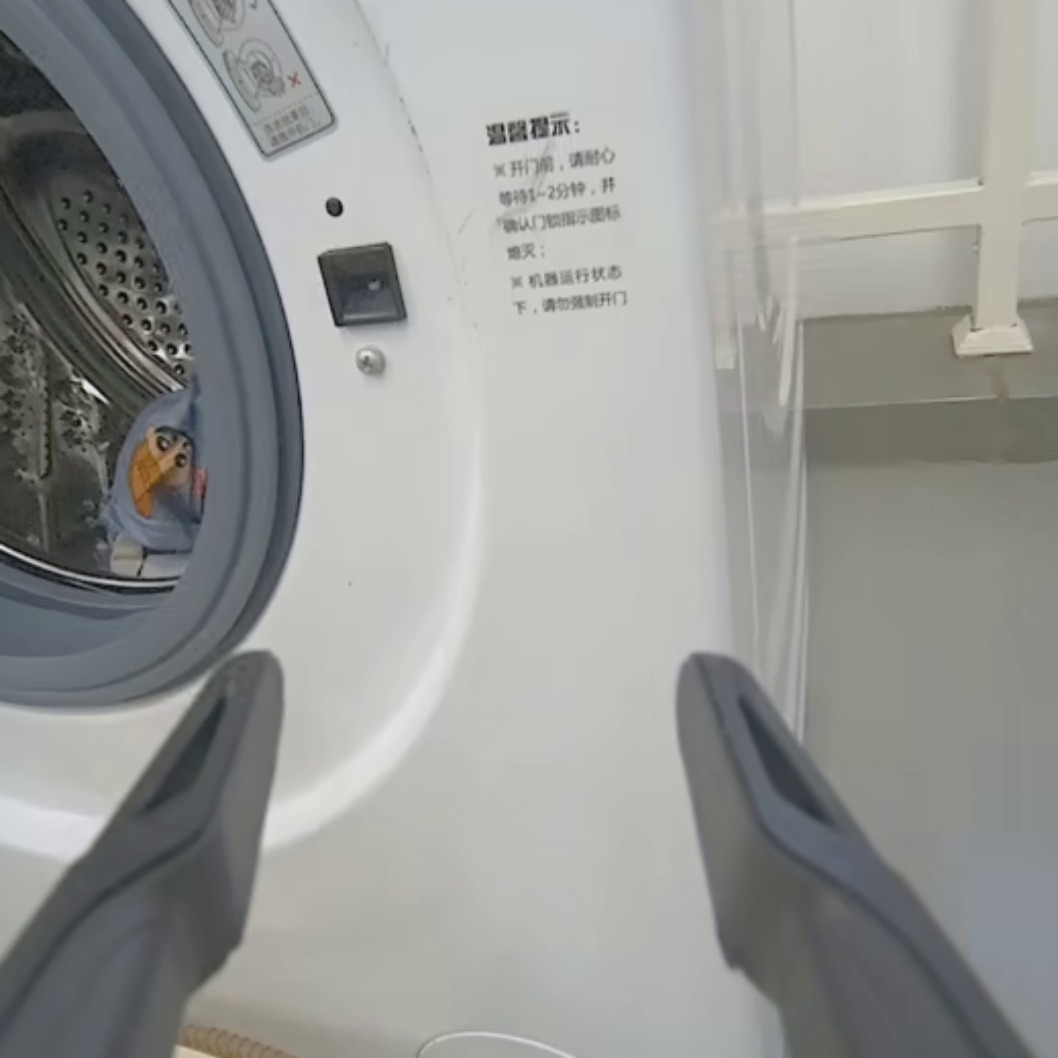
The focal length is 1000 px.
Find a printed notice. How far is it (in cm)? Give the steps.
Pixel: (553, 157)
Edges: (548, 113), (567, 318)
Size in the image = sqrt((567 - 548)^2 + (318 - 113)^2) = 206 px
Real size: about 4.6 cm
Distance from the camera = focal length * real size / size in the image = 1000 * 4.6 / 206 = 22.3 cm
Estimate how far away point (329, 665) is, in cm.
35.4
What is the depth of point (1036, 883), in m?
0.573
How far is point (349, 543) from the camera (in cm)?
32.4
